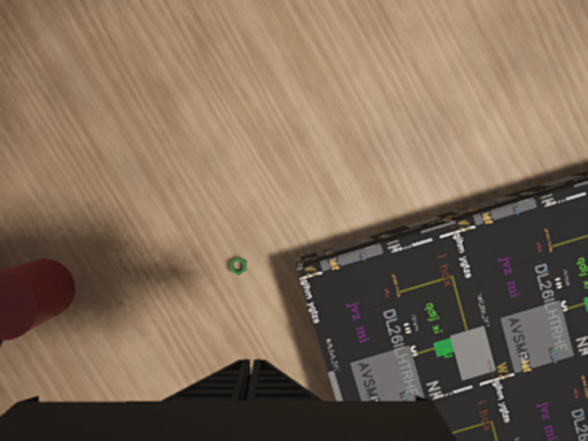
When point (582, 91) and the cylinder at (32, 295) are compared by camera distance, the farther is point (582, 91).
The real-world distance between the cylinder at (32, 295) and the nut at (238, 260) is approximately 10.9cm.
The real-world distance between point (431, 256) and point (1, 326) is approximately 22.8cm.
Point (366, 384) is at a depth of 23.9cm.
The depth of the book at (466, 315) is 23.7cm.
